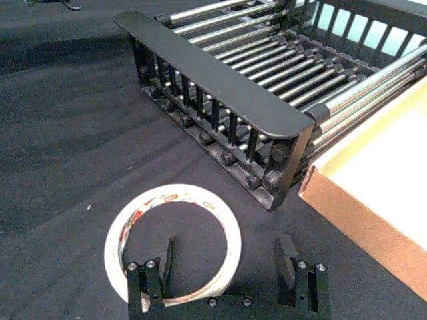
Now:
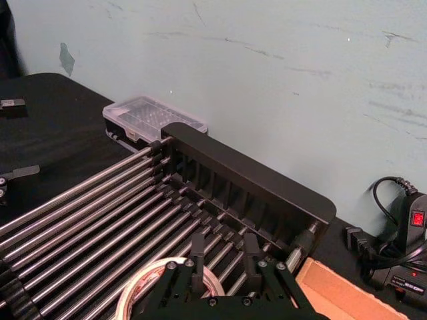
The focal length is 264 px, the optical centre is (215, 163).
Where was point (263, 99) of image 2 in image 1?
out of view
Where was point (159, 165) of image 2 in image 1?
[278, 16]
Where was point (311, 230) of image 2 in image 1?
out of view
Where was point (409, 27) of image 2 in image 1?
out of view
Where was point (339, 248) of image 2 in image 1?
out of view
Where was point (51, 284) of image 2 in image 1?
hidden
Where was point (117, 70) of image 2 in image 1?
out of view
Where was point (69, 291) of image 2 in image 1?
hidden
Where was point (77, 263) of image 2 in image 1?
hidden
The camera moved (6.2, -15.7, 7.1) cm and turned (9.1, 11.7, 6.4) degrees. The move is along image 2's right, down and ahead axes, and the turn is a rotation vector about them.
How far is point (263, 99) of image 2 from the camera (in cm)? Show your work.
Same point in image 1: out of view, so can't triangulate
Depth by eye ≈ 33.5 cm
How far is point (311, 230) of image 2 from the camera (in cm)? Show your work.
Same point in image 1: out of view, so can't triangulate
Depth by eye ≈ 22.9 cm
